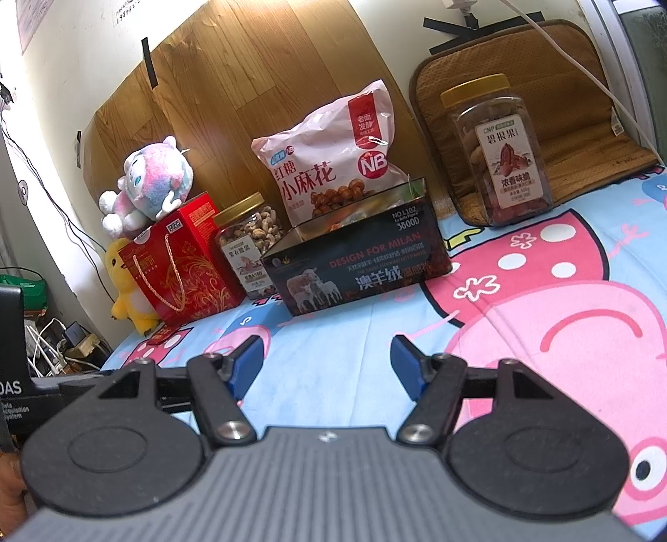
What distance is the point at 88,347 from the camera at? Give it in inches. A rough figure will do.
25
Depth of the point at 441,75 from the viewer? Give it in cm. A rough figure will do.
38
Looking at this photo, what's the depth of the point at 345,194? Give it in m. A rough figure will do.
0.44
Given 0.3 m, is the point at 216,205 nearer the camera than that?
no
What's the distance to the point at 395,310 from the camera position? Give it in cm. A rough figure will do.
29
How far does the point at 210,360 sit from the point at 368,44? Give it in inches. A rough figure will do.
20
